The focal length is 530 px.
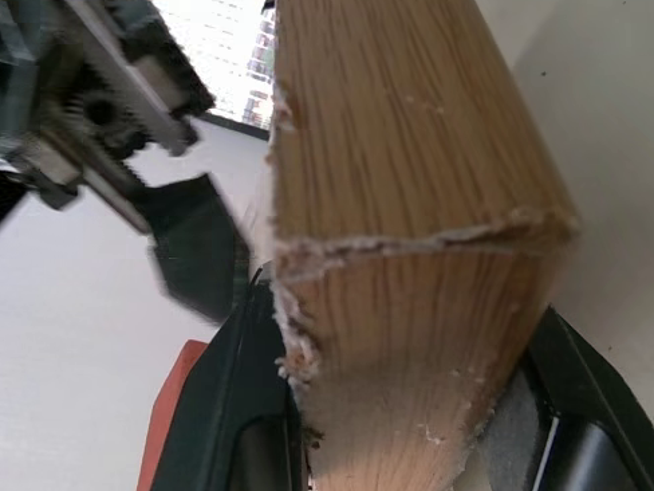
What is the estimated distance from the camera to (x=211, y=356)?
0.233 feet

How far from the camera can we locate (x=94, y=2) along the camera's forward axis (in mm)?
133

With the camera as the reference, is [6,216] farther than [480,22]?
Yes

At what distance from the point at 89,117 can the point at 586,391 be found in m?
0.14

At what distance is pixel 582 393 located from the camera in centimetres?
6.4

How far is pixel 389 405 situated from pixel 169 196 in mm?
125

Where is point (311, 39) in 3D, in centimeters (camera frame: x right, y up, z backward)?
(-0.2, 2.8, -7.2)

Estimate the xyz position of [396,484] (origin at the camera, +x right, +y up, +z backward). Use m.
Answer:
(0.013, -0.044, -0.097)

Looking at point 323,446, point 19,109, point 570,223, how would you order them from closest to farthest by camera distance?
point 570,223 → point 323,446 → point 19,109

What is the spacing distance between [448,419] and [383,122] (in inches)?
1.67

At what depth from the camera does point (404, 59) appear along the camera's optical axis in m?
0.07

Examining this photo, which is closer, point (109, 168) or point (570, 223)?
point (570, 223)

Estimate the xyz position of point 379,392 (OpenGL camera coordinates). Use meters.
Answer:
(0.007, -0.019, -0.067)

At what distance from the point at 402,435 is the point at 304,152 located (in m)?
0.04

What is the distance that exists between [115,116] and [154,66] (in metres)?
0.02

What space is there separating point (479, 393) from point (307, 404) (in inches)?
0.91

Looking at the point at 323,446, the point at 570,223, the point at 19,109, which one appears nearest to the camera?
the point at 570,223

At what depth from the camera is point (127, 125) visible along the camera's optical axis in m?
0.16

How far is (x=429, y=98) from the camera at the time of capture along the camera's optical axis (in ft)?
0.21

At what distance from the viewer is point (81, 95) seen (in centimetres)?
14.7

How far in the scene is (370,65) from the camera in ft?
0.22

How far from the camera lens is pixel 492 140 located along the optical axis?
0.200 ft

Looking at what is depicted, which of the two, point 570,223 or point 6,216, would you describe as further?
point 6,216
